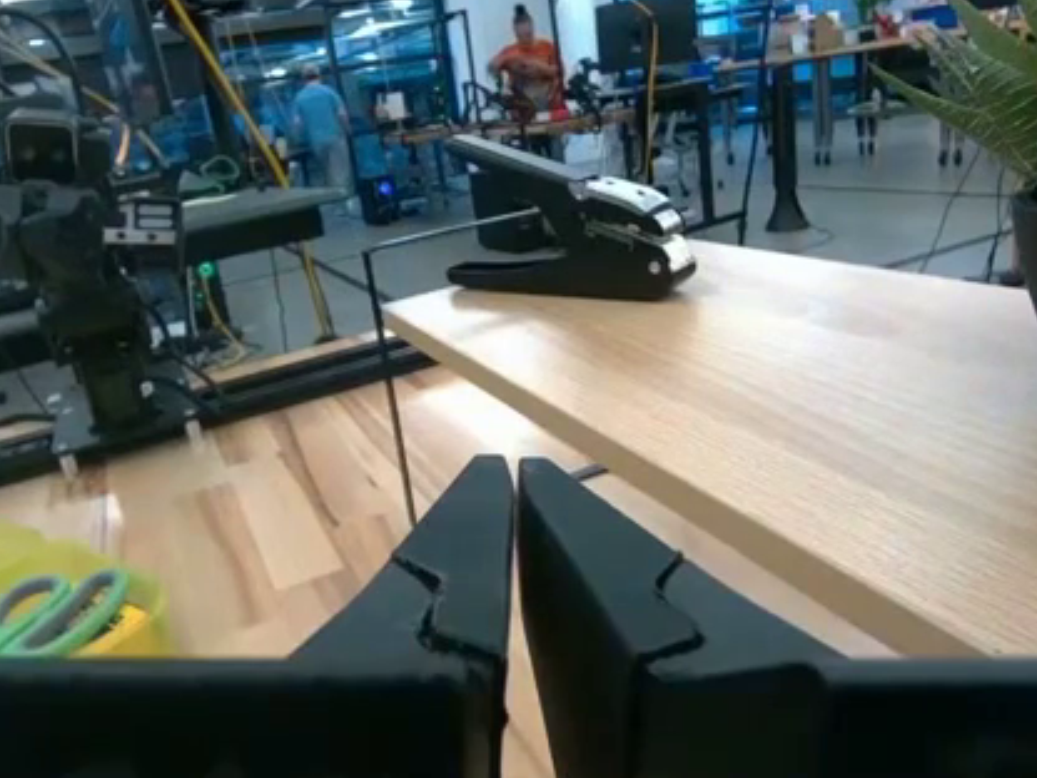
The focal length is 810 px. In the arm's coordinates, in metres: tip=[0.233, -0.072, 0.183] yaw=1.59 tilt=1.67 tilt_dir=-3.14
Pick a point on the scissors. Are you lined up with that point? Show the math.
Scissors: at (61, 614)
Going straight down, the gripper lands at: (560, 767)
Gap right in the image ≈ -0.227 m
Gap up in the image ≈ 0.250 m
Image right, in the arm's axes = (cos(yaw), sin(yaw)) = (cos(1.59), sin(1.59)) = (-0.019, 1.000)
Image up, in the arm's axes = (-sin(yaw), cos(yaw)) = (-1.000, -0.019)
Move = gap right × image right + gap up × image up = -0.227 × (-0.019, 1.000) + 0.250 × (-1.000, -0.019) = (-0.246, -0.232) m
Target = tip + move = (0.233, -0.072) + (-0.246, -0.232) = (-0.013, -0.304) m
Distance to move = √((-0.246)² + (-0.232)²) = 0.338 m
Lined up (within 0.02 m)? 0.338 ≥ 0.02, so no
